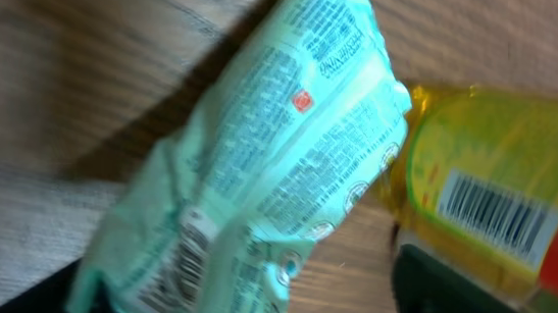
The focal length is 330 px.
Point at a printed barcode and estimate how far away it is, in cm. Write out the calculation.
Position in the image: (513, 220)
Opposite edges: (484, 240), (508, 190)
Size in pixels = sqrt((508 - 484)^2 + (240 - 190)^2) = 55 px
True size ≈ 1.6 cm
Distance = focal length * true size / size in pixels = 330 * 1.6 / 55 = 9.6 cm
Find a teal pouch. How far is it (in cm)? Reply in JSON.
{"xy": [248, 186], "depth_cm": 8.9}
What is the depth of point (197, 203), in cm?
8.5
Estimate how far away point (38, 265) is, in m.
0.118
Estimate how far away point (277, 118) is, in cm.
9.1
